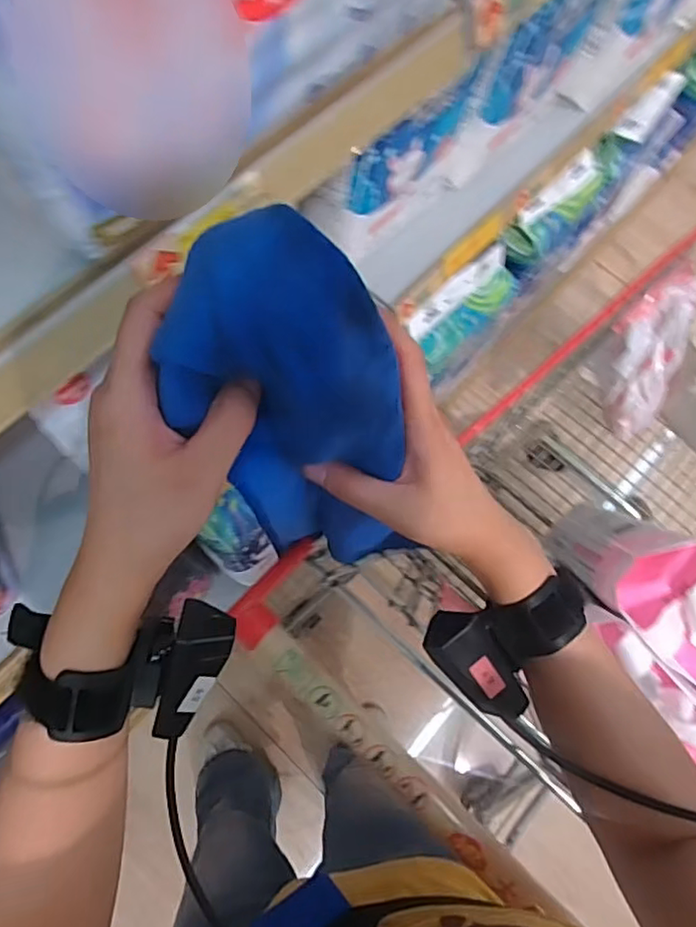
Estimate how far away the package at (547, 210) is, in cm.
115.5
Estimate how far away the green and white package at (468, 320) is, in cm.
115.1
